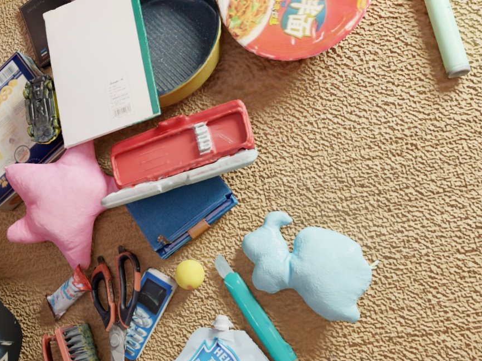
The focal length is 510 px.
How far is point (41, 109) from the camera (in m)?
0.716
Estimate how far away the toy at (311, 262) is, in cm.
63.5
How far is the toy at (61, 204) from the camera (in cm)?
72.9
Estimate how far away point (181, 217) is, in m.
0.681
